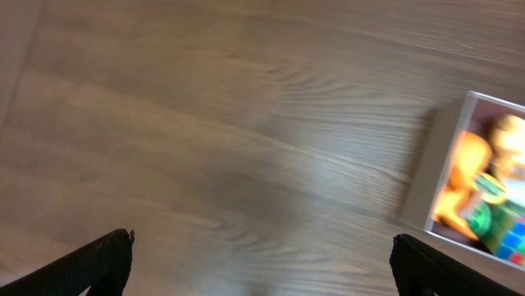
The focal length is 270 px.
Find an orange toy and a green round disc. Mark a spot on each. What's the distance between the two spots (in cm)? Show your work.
Orange toy: at (472, 152), depth ≈ 36.0 cm
Green round disc: at (480, 219), depth ≈ 36.0 cm
Gap across the image ≈ 9.2 cm
Depth gap = 36.0 - 36.0 = 0.0 cm
Distance = √(gap across the image² + depth gap²) = √(9.2² + 0.0²) = 9.2 cm
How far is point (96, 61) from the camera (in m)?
0.494
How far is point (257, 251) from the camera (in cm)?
43.9
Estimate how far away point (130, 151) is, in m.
0.474
